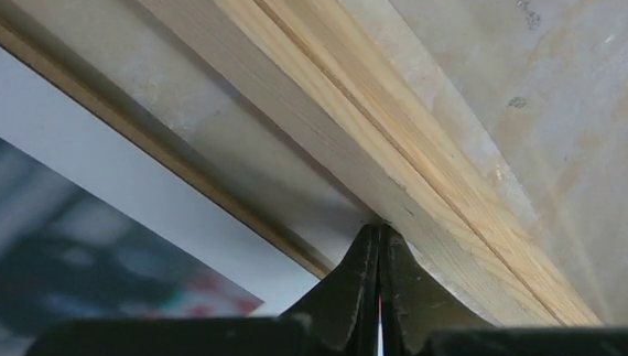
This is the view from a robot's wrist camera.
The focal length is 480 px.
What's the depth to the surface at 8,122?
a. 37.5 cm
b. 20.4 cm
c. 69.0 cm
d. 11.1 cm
d. 11.1 cm
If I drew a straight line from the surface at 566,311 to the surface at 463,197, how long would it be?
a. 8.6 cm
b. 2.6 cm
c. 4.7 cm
a. 8.6 cm
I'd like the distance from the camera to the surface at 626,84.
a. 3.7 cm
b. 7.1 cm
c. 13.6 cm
c. 13.6 cm
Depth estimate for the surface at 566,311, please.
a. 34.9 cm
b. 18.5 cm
b. 18.5 cm
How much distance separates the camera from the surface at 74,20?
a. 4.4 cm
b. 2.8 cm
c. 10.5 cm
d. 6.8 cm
c. 10.5 cm
